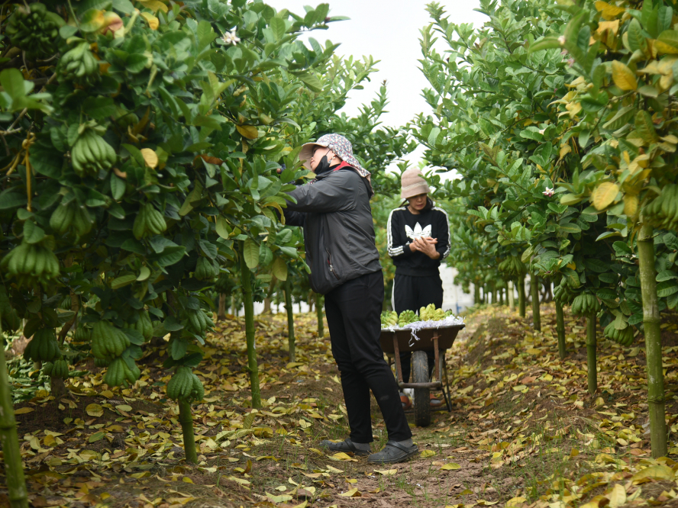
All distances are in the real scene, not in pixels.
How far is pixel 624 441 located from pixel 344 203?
2037 mm

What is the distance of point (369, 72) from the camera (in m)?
6.50

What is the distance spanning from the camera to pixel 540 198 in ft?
11.4

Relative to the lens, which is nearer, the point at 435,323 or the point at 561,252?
the point at 561,252

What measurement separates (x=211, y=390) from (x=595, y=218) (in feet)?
11.5

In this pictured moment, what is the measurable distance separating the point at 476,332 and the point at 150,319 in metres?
6.78

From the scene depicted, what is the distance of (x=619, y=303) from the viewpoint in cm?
347

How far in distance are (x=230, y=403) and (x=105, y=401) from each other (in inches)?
37.7

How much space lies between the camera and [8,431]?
6.31 feet

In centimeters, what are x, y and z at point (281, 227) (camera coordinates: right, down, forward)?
(-34, -15, 331)

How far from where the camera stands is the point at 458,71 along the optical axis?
17.1ft

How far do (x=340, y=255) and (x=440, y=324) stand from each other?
1340 mm

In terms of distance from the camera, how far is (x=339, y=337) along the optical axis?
3.63 metres

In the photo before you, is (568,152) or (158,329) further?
(568,152)

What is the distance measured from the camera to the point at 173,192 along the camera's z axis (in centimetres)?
234

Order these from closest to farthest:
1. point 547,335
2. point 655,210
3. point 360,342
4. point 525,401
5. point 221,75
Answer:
point 655,210, point 221,75, point 360,342, point 525,401, point 547,335

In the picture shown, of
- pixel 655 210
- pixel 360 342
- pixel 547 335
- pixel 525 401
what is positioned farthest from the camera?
pixel 547 335

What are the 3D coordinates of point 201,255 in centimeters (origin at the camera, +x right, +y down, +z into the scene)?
(-61, 1, 251)

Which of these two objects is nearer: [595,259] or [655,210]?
[655,210]

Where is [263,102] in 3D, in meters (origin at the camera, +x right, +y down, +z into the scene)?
(-0.36, -0.73, 2.70)

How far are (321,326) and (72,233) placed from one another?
6.21m

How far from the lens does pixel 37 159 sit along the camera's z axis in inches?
75.0

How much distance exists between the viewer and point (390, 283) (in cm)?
1670
